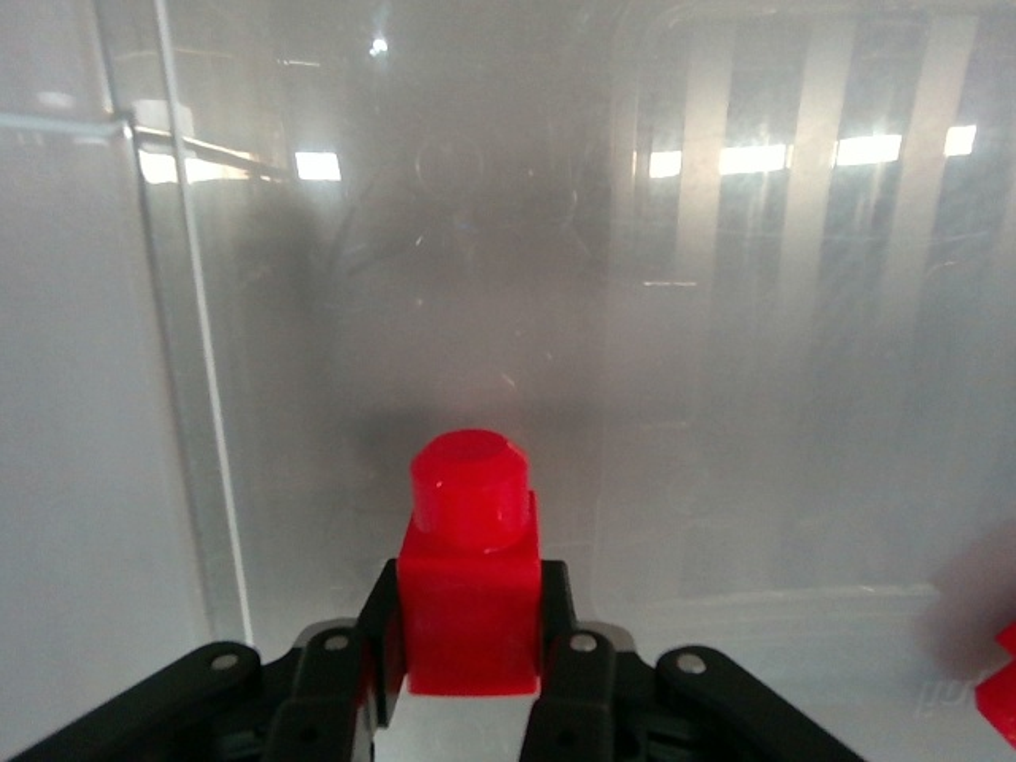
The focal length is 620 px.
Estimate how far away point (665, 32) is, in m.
0.14
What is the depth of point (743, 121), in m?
0.15
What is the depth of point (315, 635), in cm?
12.1
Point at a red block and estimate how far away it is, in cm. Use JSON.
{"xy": [470, 548], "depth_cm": 13.5}
